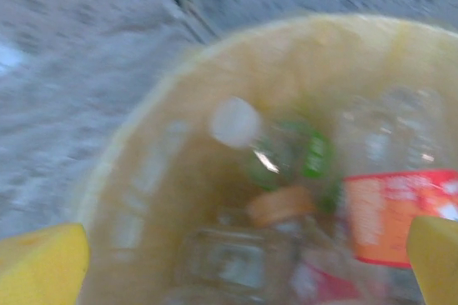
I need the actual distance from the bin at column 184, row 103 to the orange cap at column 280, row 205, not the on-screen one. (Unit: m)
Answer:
I'd say 0.087 meters.
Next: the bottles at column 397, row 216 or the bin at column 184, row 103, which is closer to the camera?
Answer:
Should be the bottles.
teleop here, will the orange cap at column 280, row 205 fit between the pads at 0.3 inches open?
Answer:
no
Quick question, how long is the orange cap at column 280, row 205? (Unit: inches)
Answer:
Around 1.6 inches, longest side.
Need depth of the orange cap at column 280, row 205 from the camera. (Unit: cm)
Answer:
About 20.4 centimeters.
